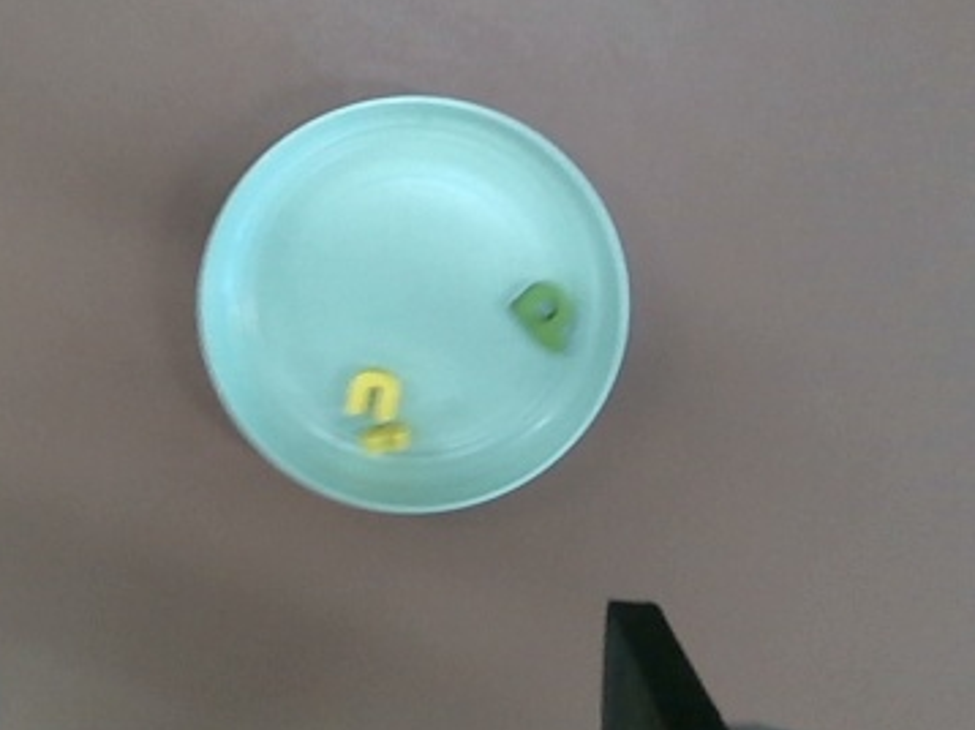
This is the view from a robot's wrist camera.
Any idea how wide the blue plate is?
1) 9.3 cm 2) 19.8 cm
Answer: 2
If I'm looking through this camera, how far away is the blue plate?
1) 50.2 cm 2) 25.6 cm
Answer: 1
